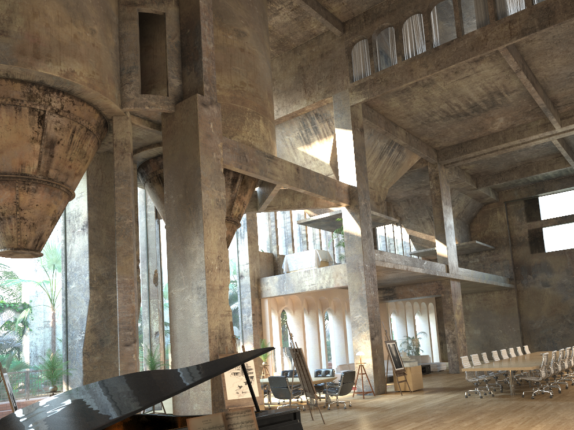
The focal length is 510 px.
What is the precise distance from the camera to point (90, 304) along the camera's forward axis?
11.1m

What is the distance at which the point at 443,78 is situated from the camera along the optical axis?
1622 cm

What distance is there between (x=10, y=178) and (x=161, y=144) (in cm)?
365

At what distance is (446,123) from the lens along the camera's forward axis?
19487 mm

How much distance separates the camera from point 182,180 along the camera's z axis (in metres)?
9.98

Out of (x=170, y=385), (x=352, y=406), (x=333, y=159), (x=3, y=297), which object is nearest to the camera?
(x=170, y=385)

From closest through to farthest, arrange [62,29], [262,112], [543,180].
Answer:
[62,29] < [262,112] < [543,180]

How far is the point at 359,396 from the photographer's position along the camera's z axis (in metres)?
14.2

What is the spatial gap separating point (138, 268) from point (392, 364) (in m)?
7.39

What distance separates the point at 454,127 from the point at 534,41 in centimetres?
548

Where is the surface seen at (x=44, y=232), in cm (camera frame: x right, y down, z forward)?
(-459, 33, 971)

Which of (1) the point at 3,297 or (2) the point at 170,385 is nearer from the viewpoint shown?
(2) the point at 170,385

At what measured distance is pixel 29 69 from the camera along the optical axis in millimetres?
8664

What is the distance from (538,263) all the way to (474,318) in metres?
4.52

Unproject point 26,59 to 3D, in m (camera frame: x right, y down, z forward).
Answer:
(-4.22, -2.50, 8.67)

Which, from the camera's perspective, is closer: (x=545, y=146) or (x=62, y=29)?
(x=62, y=29)

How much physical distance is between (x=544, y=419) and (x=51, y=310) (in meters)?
44.2

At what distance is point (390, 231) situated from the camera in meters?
27.3

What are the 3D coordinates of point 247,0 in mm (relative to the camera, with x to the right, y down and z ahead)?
(-1000, -5361, 13688)

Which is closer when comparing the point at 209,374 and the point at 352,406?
the point at 209,374

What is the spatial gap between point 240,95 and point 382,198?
9.92m

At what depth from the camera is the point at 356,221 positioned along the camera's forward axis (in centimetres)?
1542

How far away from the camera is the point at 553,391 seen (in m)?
12.3
